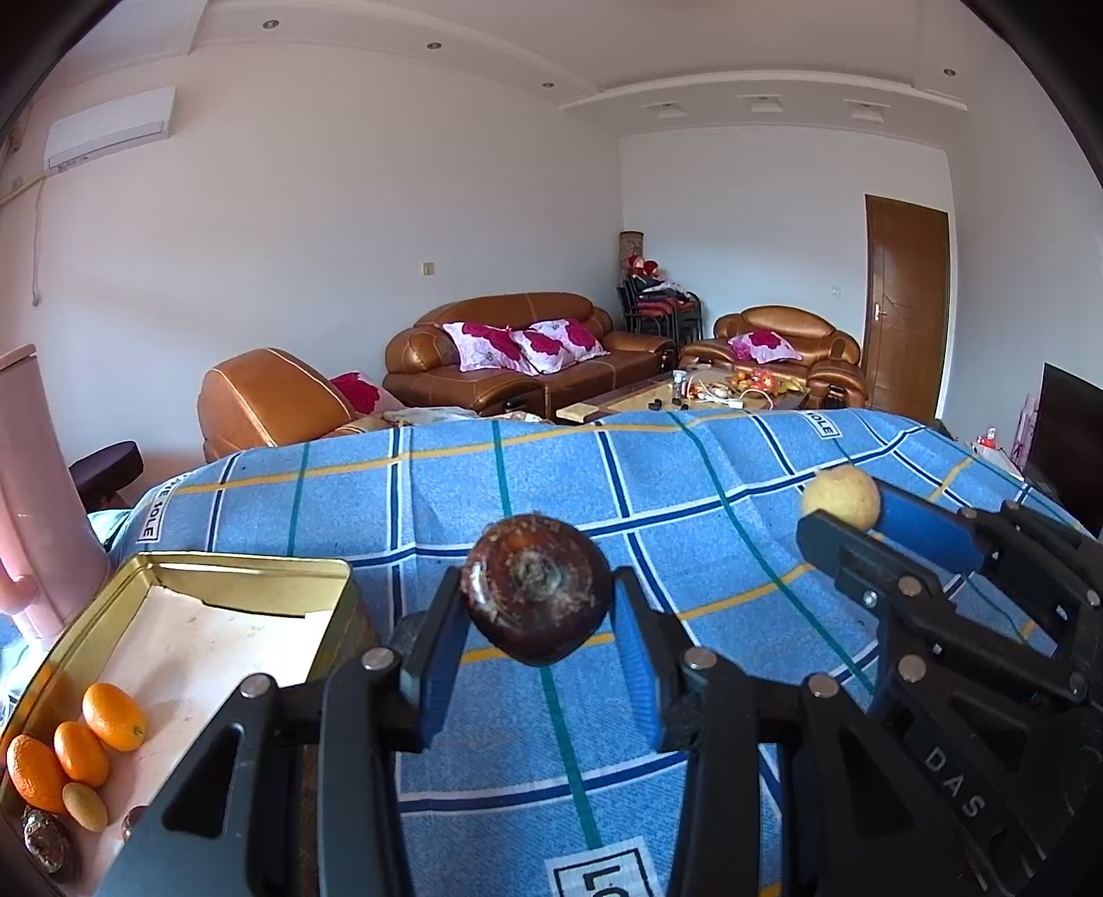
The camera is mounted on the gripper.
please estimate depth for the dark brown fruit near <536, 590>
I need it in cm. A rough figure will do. around 10 centimeters
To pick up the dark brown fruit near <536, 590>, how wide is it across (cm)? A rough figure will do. around 4 centimeters
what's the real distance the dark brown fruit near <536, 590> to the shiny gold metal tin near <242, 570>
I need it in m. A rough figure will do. around 0.21 meters
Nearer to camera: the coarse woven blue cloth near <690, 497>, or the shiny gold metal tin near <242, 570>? the shiny gold metal tin
